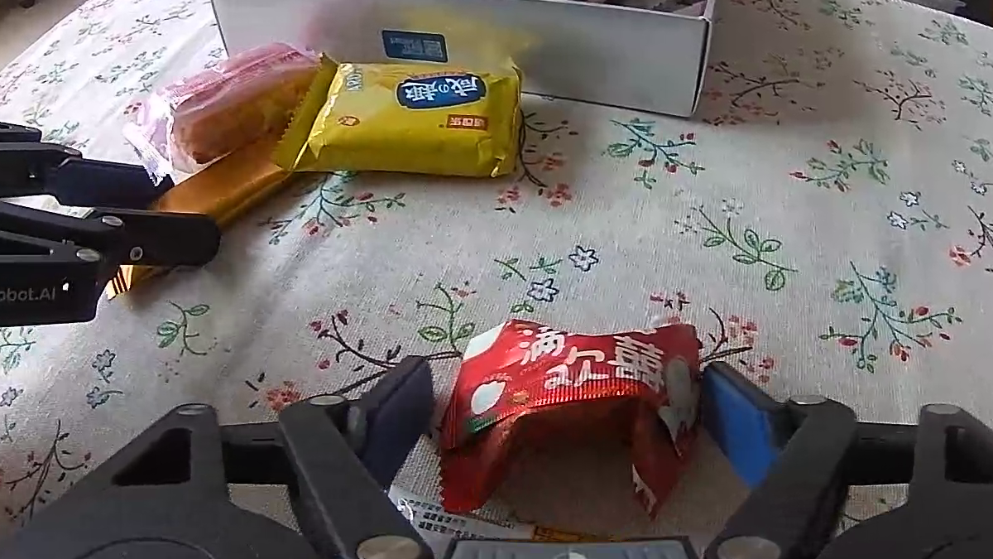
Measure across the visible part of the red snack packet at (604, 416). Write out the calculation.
Actual span ≈ 5.5 cm
Opposite edges: (440, 416), (697, 416)
Span in the image = 697 - 440 = 257 px
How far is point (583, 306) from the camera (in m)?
0.183
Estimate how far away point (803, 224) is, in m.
0.213
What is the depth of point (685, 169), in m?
0.232
